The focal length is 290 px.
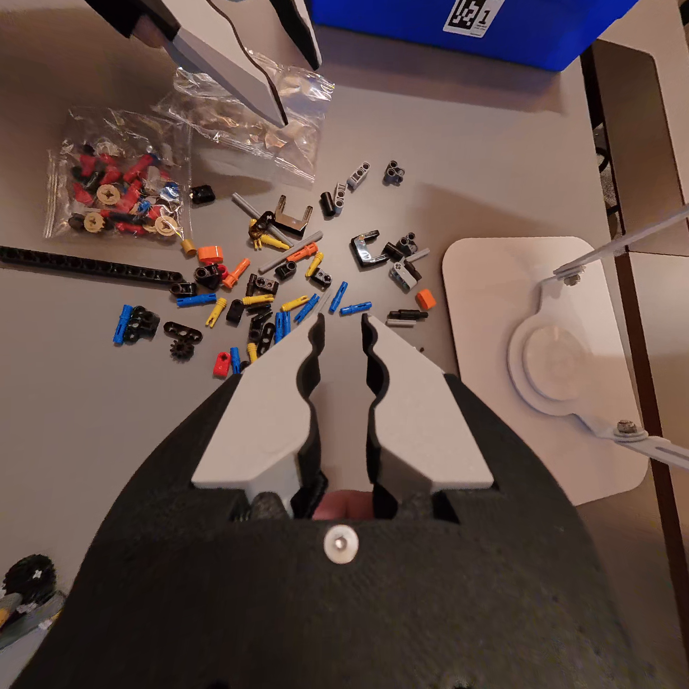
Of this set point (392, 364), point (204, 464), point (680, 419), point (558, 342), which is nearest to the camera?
point (204, 464)

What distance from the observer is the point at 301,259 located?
0.708 feet

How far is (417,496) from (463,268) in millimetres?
221

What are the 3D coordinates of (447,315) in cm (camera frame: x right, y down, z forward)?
(8.4, -2.4, 23.6)

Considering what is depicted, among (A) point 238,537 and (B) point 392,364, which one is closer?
(A) point 238,537

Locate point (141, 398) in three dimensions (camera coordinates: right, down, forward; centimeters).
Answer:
(-12.6, 3.4, 18.0)

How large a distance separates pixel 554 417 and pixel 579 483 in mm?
55

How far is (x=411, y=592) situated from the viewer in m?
0.044

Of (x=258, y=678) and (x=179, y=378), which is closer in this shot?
(x=258, y=678)

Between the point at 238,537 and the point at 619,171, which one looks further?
the point at 619,171

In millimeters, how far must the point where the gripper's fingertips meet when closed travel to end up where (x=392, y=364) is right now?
61

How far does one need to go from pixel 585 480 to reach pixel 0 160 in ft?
1.557

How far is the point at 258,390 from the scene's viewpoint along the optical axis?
86 mm

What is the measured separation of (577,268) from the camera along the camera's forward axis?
23.1 centimetres

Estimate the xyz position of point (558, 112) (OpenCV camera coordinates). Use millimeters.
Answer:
(220, -238, 297)

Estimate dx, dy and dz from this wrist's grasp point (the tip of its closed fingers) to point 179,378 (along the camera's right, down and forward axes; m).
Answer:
(-0.107, 0.036, 0.034)

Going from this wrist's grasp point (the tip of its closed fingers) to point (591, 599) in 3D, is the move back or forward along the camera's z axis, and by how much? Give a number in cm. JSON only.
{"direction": "back", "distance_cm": 10.6}

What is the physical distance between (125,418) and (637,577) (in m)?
0.405

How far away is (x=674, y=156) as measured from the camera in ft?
1.069

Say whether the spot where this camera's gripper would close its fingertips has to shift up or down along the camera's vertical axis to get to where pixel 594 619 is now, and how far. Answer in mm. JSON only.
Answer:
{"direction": "down", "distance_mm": 57}

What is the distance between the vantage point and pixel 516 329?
24.4cm

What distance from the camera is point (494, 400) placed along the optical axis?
9.04 inches

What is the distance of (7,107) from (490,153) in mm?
365

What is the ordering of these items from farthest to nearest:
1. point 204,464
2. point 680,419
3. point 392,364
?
point 680,419
point 392,364
point 204,464

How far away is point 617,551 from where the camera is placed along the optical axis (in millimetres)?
237

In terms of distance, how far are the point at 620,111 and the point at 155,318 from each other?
0.504 metres

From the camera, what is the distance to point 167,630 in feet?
0.132
